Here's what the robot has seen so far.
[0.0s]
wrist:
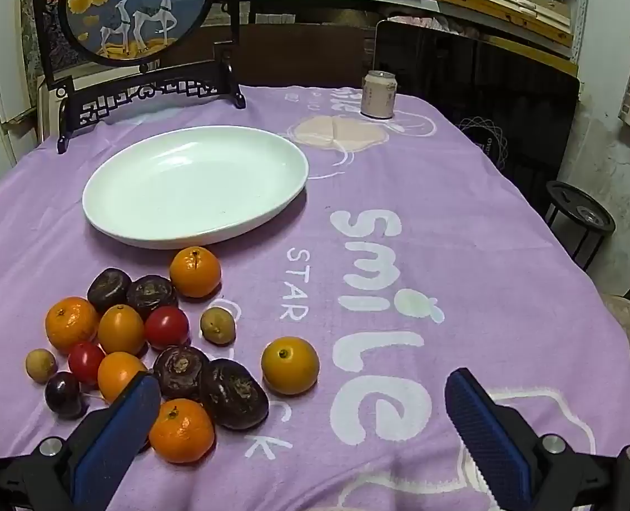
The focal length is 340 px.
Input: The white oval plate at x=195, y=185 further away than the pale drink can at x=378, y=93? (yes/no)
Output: No.
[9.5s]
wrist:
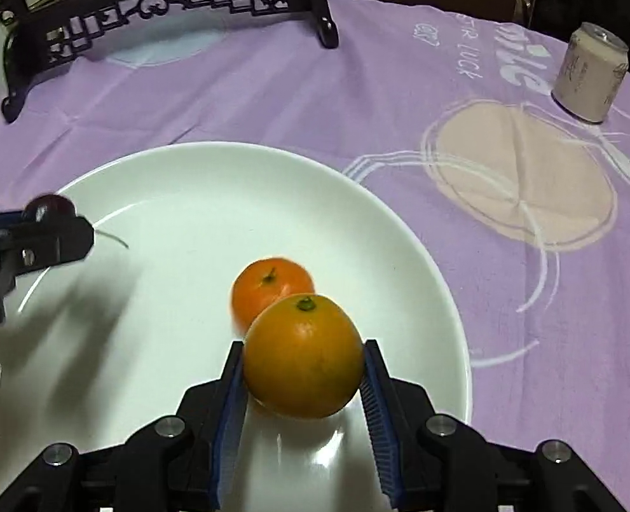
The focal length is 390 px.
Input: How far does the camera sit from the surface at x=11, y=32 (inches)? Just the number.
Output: 11.5
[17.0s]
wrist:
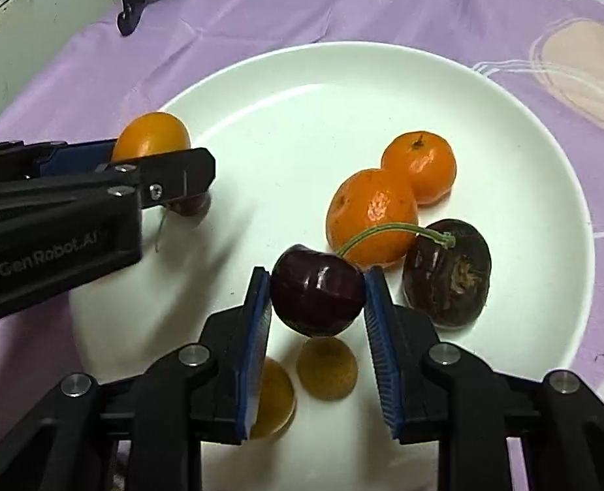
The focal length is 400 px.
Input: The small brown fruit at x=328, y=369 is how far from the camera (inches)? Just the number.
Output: 6.0
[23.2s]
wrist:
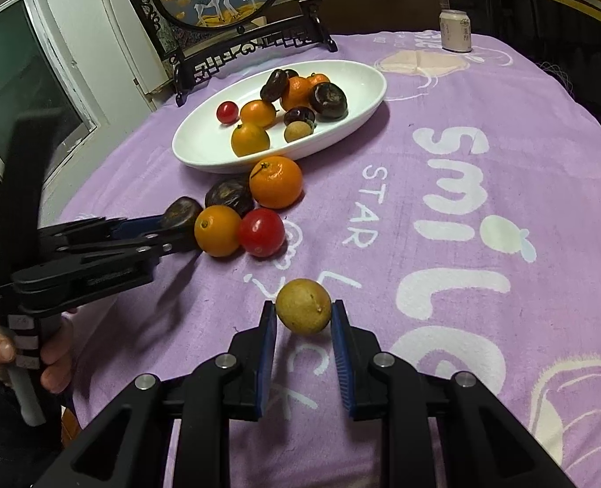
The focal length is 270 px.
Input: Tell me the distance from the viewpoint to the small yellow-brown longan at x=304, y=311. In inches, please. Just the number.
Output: 4.3
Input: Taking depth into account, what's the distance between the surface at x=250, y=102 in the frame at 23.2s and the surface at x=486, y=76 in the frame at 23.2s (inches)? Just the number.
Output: 13.2
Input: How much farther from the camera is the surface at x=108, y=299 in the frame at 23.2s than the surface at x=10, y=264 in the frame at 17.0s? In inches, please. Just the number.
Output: 5.2
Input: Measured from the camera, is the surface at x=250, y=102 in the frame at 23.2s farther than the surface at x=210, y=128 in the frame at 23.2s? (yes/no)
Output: No.
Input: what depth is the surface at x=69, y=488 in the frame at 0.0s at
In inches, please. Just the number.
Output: 1.8
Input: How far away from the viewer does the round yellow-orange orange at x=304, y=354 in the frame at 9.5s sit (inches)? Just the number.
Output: 4.0
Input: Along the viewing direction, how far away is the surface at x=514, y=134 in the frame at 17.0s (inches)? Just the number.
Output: 7.3
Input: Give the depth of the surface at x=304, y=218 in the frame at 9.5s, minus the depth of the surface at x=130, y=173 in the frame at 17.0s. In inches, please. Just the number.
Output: 4.0
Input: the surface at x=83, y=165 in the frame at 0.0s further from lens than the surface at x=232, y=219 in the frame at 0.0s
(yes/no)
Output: Yes.
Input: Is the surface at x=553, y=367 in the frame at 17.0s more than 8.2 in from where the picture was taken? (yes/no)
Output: No.
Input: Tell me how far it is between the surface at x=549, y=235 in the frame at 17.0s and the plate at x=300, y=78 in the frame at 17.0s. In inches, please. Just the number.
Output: 7.0
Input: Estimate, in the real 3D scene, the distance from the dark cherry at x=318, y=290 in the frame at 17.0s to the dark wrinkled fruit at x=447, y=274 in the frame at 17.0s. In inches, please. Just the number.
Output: 2.4
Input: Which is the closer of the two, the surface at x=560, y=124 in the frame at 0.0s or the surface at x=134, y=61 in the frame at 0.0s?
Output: surface at x=134, y=61 in the frame at 0.0s
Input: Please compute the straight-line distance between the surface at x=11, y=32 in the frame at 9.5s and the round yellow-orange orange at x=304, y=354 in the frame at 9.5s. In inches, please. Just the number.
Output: 19.1
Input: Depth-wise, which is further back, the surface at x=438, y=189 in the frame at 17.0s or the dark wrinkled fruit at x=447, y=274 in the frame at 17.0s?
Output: surface at x=438, y=189 in the frame at 17.0s
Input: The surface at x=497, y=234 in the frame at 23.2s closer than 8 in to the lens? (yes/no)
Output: Yes.
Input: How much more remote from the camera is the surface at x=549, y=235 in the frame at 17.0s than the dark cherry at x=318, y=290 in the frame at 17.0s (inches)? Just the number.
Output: 1.7
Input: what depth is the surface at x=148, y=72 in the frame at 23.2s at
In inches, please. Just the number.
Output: 45.7
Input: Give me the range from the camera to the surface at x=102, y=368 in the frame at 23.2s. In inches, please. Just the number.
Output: 6.0
